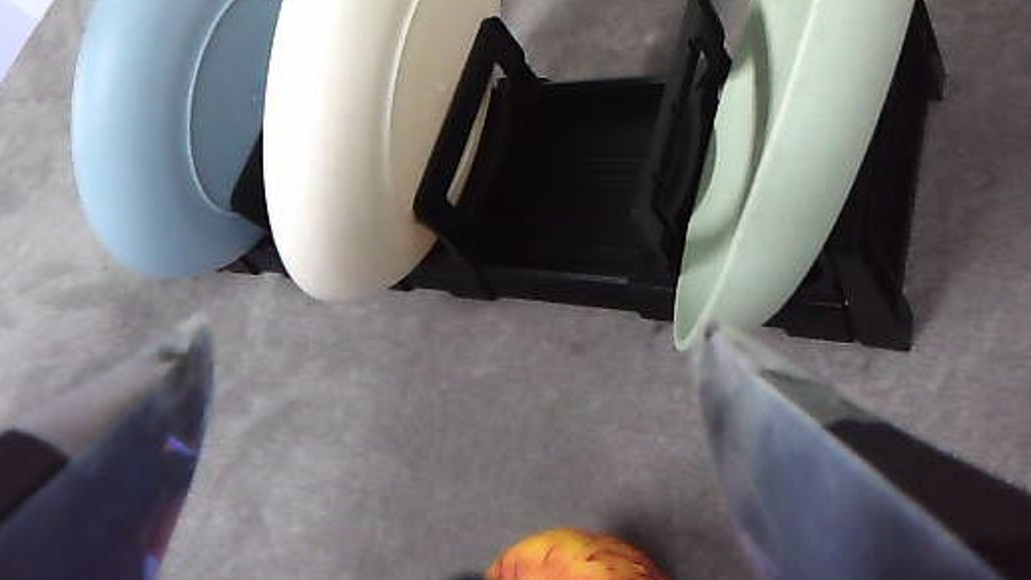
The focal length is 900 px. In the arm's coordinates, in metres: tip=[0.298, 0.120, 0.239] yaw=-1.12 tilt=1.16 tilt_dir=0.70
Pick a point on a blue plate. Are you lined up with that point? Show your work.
Blue plate: pixel (174, 52)
Spot straight below the gripper: below the image
Gap right in the image ~ -0.175 m
Gap up in the image ~ 0.229 m
Image right, in the arm's axes = (cos(yaw), sin(yaw)) = (cos(-1.12), sin(-1.12)) = (0.436, -0.900)
Image up, in the arm's axes = (-sin(yaw), cos(yaw)) = (0.900, 0.436)
Move = gap right * image right + gap up * image up = -0.175 * (0.436, -0.900) + 0.229 * (0.900, 0.436) = (0.130, 0.257) m
Target = tip + move = (0.298, 0.120) + (0.130, 0.257) = (0.428, 0.377) m
Length of the move = sqrt(0.130**2 + 0.257**2) = 0.288 m
Lined up (within 0.02 m)? 0.288 >= 0.02, so no
